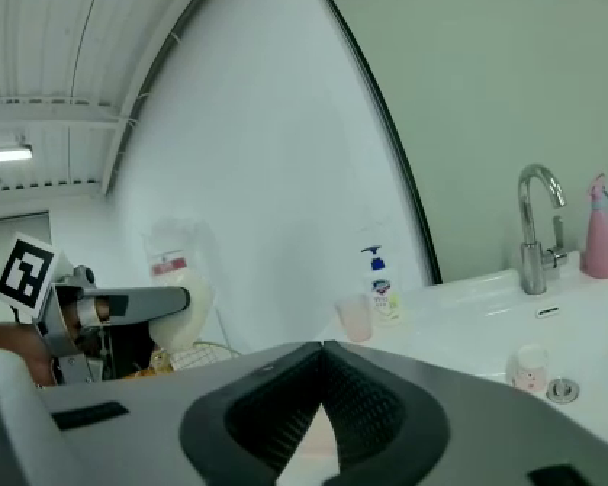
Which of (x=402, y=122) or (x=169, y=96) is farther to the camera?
(x=169, y=96)

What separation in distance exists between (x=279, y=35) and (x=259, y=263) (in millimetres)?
945

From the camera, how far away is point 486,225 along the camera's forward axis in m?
0.501

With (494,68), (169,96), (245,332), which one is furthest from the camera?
(169,96)

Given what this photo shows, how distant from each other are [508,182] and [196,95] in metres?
1.533

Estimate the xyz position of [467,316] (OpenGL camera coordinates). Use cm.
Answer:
(35.0, -16.5, -38.8)

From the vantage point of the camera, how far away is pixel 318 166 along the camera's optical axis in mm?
664

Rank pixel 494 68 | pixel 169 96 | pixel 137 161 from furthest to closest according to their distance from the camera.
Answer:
pixel 137 161, pixel 169 96, pixel 494 68

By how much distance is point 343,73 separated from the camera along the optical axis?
55.6 centimetres

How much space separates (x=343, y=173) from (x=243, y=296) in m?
0.734

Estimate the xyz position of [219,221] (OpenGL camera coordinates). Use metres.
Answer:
(-0.414, 0.105, -1.047)

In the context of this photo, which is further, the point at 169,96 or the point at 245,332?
the point at 169,96

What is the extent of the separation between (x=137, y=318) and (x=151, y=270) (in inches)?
47.11

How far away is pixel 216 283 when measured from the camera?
3.791 feet

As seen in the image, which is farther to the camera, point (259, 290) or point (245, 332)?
point (245, 332)

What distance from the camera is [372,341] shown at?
0.457 meters

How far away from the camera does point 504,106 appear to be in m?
0.412

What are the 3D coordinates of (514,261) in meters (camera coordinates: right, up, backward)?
(0.595, -0.061, -0.465)

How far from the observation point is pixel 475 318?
373 millimetres

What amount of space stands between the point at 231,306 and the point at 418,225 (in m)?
0.959

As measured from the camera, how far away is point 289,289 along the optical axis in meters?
0.825

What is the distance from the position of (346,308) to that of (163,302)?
39.2cm

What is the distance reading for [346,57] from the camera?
1.766 feet
